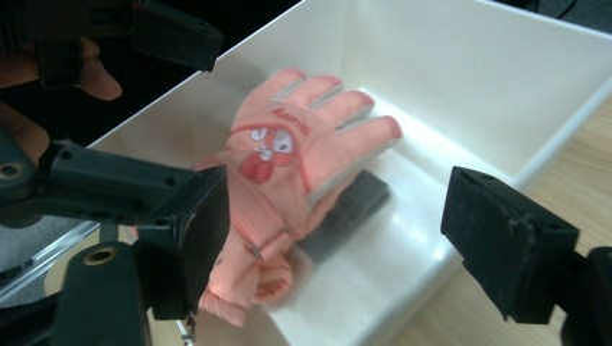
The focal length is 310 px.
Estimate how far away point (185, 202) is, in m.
0.073
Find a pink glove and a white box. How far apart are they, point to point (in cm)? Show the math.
Pink glove: pixel (292, 160), depth ≈ 20.5 cm
White box: pixel (487, 75), depth ≈ 24.3 cm
Difference in the image plane ≈ 16.5 cm
Depth difference = 24.3 − 20.5 = 3.8 cm
Straight-line distance = √(difference in the image plane² + depth difference²) = √(16.5² + 3.8²) = 16.9 cm
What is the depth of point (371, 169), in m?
0.314
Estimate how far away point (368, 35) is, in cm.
31.2
